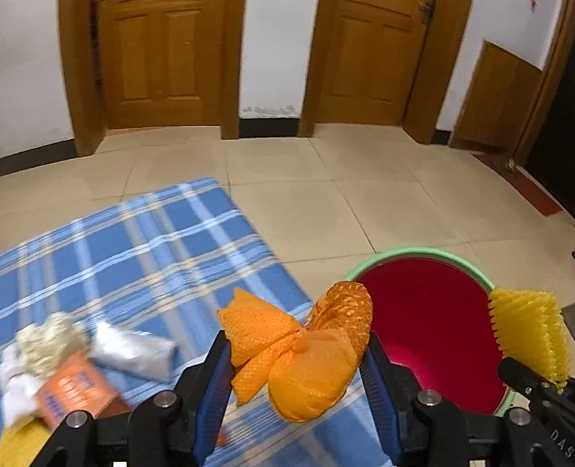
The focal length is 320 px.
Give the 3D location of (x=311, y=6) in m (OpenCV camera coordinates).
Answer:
(0.108, -1.171, 1.309)

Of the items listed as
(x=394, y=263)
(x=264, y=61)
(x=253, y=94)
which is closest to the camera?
(x=394, y=263)

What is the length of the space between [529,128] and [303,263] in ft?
7.59

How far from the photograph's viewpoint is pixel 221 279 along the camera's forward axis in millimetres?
295

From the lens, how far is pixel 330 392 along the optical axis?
0.09 meters

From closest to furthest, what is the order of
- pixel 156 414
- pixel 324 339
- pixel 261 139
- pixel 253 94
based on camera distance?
pixel 156 414 → pixel 324 339 → pixel 253 94 → pixel 261 139

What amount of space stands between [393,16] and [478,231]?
4.752 feet

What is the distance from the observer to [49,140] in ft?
4.67

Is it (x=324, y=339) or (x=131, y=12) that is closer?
(x=324, y=339)

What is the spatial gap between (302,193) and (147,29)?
1.35 metres

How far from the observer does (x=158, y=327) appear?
24.9cm

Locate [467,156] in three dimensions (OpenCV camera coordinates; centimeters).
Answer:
(132.5, -59.7, 202.4)

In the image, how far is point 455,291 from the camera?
37.6 cm

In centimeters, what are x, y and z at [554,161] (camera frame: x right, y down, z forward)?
(214.7, -64.1, 182.0)

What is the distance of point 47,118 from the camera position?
1331 mm

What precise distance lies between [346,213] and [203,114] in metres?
1.13

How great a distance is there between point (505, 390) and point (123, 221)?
1.598 ft

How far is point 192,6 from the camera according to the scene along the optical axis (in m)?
1.36

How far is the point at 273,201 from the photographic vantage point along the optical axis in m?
1.33

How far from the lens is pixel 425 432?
0.06 metres

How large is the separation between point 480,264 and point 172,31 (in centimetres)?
198.8

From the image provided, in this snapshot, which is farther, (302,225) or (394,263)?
(302,225)

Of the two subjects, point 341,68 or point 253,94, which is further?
point 341,68
